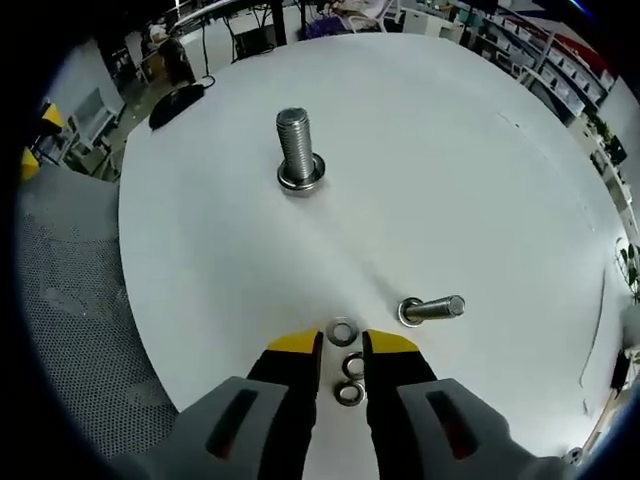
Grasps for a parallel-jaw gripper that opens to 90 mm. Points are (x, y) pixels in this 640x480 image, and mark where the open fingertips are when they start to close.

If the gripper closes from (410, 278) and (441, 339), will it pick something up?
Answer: Yes

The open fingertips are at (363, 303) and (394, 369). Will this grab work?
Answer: No

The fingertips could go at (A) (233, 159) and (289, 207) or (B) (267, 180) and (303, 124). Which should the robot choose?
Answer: B

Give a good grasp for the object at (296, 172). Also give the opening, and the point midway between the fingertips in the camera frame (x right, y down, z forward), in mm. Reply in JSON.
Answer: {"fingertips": [[266, 166], [327, 139]], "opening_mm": 45, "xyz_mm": [-23, -58, 130]}

